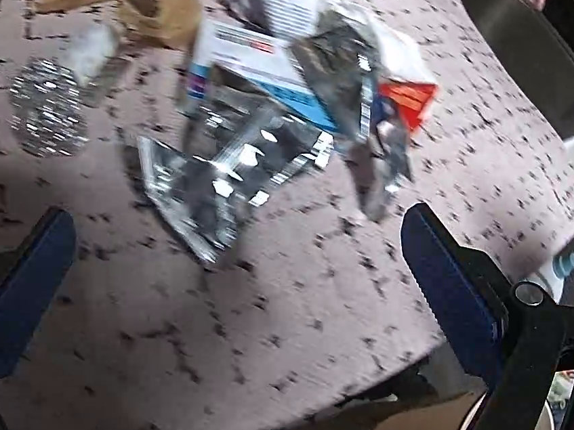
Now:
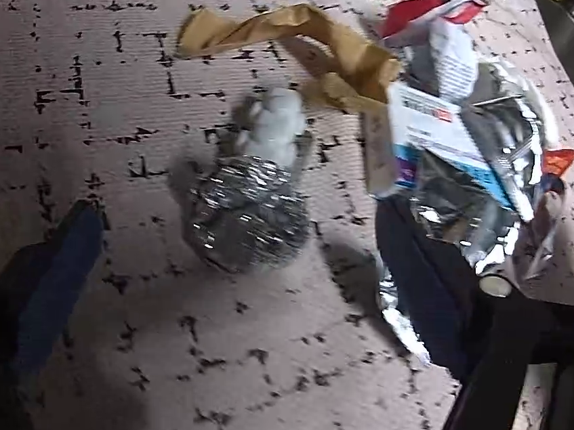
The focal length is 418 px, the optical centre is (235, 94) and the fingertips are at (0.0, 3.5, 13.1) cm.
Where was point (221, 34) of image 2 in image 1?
out of view
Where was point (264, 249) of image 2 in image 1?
[35, 121]
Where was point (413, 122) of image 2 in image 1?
[222, 49]
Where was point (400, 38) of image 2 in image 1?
out of view
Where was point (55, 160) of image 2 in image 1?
out of view
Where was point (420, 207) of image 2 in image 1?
[209, 115]
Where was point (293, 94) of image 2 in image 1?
[110, 28]
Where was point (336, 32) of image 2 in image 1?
out of view
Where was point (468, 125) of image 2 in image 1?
[296, 57]
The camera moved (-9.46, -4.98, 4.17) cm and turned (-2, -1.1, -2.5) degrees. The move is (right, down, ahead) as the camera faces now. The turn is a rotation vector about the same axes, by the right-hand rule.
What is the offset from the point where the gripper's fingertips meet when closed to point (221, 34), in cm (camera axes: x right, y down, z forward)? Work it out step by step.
Match in image 1: out of view, so can't triangulate
Depth by eye ≈ 21.6 cm
Right of the camera = (x - centre x) × depth / focal length = (221 - 235) × 21.6 / 418 = -0.7 cm
Down from the camera = (y - centre y) × depth / focal length = (34 - 94) × 21.6 / 418 = -3.1 cm
From the fingertips = (right, down, depth) - fingertips = (-0.7, -3.1, 21.6) - (0.0, 3.5, 13.1) = (-0.7, -6.6, 8.5) cm
If I closed now, would that point be between the fingertips? no
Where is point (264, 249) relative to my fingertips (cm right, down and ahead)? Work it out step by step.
Match in image 1: (35, 121)
Lens distortion: too large to triangulate
Depth by eye ≈ 14.5 cm
Right of the camera ≈ 1.0 cm
Down from the camera ≈ 5.7 cm
From the fingertips = (right, down, depth) - fingertips = (1.0, 5.7, 14.5) - (0.0, 3.5, 13.1) = (1.0, 2.2, 1.4) cm
If I closed now, would that point be between the fingertips? no
